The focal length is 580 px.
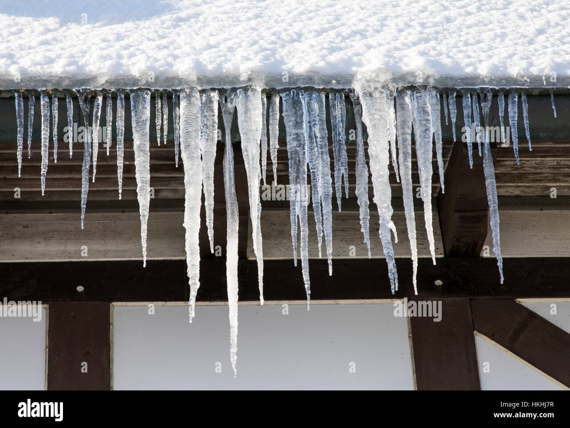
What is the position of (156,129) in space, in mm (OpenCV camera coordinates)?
(-548, -359, 2487)

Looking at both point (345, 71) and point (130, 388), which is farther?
point (130, 388)

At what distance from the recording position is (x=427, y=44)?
2.58 meters

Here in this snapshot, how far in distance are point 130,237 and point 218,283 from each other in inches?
27.3

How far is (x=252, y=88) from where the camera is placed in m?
2.35

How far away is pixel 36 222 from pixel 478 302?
2840 mm

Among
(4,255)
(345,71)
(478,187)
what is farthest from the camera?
(4,255)

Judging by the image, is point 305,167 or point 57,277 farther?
point 57,277

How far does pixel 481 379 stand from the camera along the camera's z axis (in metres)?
3.59

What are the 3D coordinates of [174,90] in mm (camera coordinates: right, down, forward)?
(-448, -501, 2378)

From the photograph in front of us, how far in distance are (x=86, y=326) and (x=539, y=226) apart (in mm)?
2930

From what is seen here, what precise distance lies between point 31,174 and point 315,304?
1875 millimetres

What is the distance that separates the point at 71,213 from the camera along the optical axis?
382 centimetres

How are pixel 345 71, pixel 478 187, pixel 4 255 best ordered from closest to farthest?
1. pixel 345 71
2. pixel 478 187
3. pixel 4 255

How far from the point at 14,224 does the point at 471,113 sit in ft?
9.52

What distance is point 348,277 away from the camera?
360cm

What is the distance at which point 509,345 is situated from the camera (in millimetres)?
3541

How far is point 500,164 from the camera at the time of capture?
3.44 m

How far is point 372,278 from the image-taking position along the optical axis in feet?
11.8

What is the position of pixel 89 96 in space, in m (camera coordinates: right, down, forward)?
(-0.80, -0.48, 2.39)

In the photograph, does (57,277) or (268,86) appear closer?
(268,86)

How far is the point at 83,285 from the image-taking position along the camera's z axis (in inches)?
140

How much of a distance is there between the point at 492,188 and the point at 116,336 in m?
2.36
